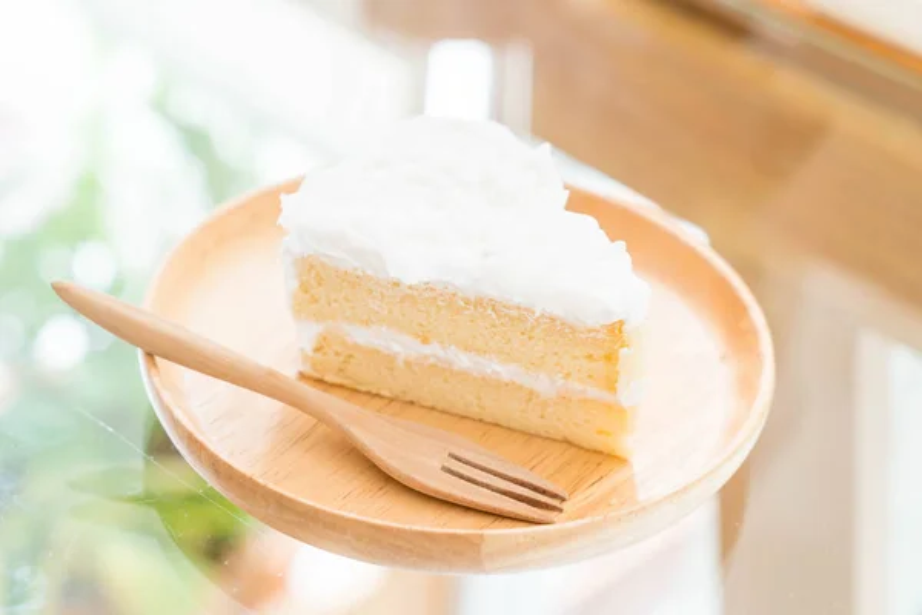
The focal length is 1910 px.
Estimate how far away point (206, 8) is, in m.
0.701
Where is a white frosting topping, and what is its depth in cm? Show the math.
Location: (464, 222)
Endpoints: (305, 179), (649, 289)
Span in pixels = sqrt((649 - 305)**2 + (289 - 179)**2) = 361 px
Actual span ~ 9.9 cm
Distance = focal length * actual span / span in pixels = 1910 * 9.9 / 361 = 52.4 cm
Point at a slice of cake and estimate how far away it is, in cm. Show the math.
Location: (464, 285)
Endpoints: (298, 189), (636, 383)
Span in pixels = sqrt((636 - 298)**2 + (383 - 189)**2) = 390 px
Actual span ~ 10.8 cm
Distance = focal length * actual span / span in pixels = 1910 * 10.8 / 390 = 52.9 cm
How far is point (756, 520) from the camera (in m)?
0.505
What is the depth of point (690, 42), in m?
0.695
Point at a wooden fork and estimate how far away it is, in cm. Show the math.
Location: (360, 425)
Endpoints: (56, 286), (558, 512)
Span in pixels = sqrt((558 - 56)**2 + (512 - 286)**2) = 551 px
Actual span ~ 14.5 cm
Distance = focal length * actual span / span in pixels = 1910 * 14.5 / 551 = 50.3 cm
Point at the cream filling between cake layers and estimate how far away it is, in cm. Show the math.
Location: (466, 360)
Endpoints: (297, 323), (638, 400)
Span in pixels = sqrt((638 - 297)**2 + (400 - 323)**2) = 350 px
Actual span ~ 9.8 cm
Distance = focal length * actual span / span in pixels = 1910 * 9.8 / 350 = 53.5 cm
